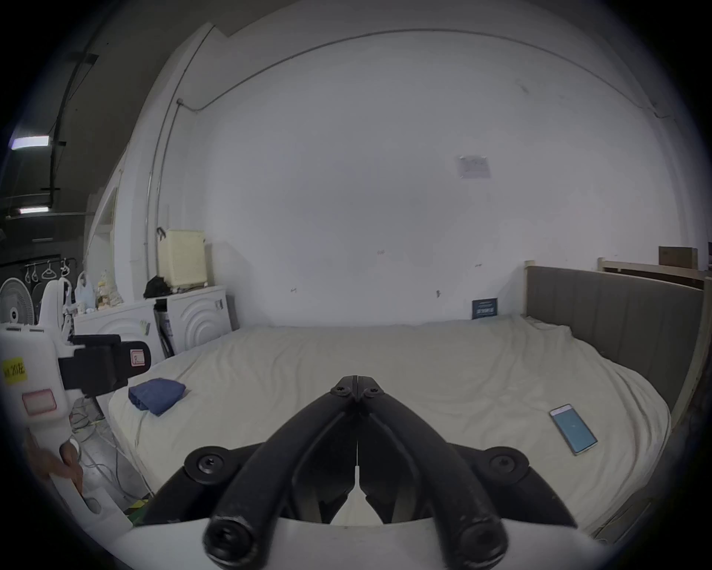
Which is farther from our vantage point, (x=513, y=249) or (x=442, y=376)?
(x=513, y=249)

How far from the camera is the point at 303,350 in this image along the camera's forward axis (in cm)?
96.8

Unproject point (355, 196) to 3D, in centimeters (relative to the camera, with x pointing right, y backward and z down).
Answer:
(-0.1, -130.2, -58.0)

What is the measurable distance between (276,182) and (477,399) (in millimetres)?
1740

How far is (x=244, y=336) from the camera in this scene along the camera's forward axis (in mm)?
1226

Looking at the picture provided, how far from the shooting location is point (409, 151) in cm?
117.9

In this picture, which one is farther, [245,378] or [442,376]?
[245,378]

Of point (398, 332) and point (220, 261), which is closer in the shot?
point (398, 332)

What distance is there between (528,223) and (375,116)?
50.33 inches

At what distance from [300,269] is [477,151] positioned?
1.478 m

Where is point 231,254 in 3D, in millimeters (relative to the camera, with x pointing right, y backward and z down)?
(-1066, -1604, -266)

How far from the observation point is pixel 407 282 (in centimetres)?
128.2

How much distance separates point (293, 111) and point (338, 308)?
5.436 ft

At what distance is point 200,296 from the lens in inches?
48.85

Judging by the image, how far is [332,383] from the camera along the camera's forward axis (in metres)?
0.659

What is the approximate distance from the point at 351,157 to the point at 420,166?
1.538 ft

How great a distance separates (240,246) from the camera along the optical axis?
1.569 m

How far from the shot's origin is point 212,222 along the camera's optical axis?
1.635 metres

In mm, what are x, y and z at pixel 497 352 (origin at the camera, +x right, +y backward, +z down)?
(549, -674, 261)

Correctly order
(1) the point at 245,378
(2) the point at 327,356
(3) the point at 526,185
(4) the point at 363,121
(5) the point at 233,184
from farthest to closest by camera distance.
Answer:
(5) the point at 233,184 → (4) the point at 363,121 → (3) the point at 526,185 → (2) the point at 327,356 → (1) the point at 245,378

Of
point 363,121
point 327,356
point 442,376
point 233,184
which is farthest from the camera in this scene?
point 233,184

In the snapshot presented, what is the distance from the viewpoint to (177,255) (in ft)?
4.065

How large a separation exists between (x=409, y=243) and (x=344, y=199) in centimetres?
51.6
